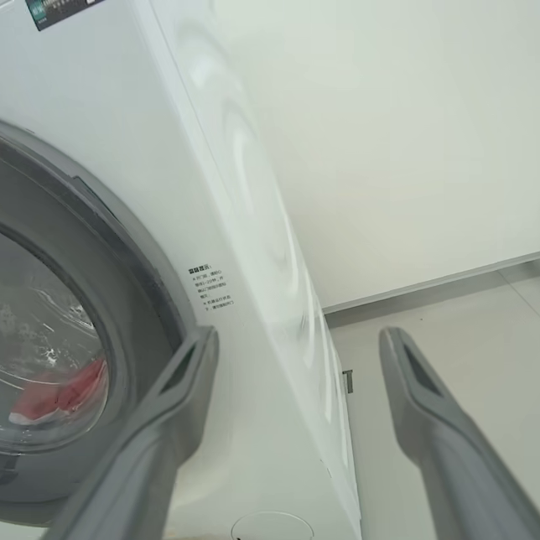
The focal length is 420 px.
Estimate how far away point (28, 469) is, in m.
0.448
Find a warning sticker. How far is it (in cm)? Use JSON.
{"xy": [210, 282], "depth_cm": 35.9}
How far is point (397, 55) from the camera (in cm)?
76.2
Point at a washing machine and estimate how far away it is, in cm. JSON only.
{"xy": [16, 215], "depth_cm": 31.8}
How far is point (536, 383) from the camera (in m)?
0.676
